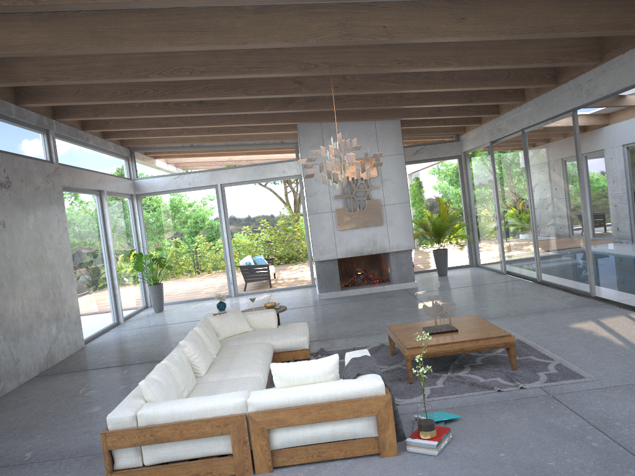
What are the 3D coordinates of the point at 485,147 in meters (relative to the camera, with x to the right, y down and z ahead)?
(3.54, -1.90, 11.59)

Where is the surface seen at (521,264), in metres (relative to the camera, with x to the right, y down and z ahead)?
(3.94, 0.51, 10.60)

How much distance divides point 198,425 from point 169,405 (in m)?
0.25

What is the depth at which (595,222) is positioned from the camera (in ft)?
51.5

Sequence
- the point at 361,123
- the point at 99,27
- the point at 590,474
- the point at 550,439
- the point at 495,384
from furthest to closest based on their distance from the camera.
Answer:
1. the point at 361,123
2. the point at 99,27
3. the point at 495,384
4. the point at 550,439
5. the point at 590,474

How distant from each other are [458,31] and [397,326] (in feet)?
10.4

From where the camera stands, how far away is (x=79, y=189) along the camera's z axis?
9.82 meters

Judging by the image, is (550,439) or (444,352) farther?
(444,352)

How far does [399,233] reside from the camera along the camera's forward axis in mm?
10980

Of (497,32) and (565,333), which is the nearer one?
(497,32)

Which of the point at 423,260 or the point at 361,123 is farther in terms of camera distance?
the point at 423,260

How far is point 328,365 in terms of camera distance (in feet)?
12.8

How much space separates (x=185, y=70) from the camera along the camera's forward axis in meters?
6.68

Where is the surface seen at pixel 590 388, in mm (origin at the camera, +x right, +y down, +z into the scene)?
(2242, 1240, 4515)

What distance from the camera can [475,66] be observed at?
677cm

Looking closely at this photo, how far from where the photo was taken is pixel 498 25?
18.3ft

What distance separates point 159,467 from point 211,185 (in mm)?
9742

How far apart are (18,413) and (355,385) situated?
406 centimetres

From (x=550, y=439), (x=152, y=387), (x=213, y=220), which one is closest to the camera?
(x=550, y=439)

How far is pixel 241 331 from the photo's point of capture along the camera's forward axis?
6.93m

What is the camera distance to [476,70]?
7944 millimetres

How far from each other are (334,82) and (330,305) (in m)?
4.16

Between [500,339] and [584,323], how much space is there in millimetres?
2089
